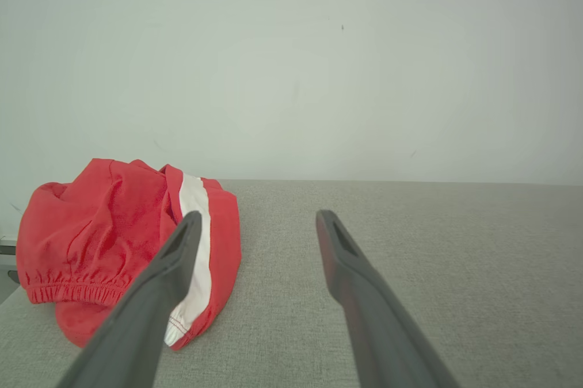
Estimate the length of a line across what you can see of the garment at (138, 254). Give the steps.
Physical size ≈ 20.5 cm
Edges: (17, 250), (240, 258)
Size in pixels = √((240 − 17)² + (258 − 250)²) = 223 px
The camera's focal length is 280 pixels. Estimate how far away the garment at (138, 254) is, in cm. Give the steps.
Distance = focal length × physical size ÷ size in pixels = 280 × 20.5 ÷ 223 = 25.7 cm
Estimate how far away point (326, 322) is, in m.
0.237
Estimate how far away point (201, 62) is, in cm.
55.4
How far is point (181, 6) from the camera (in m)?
0.514
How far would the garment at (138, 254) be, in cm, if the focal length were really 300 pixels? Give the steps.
Distance = focal length × physical size ÷ size in pixels = 300 × 20.5 ÷ 223 = 27.6 cm
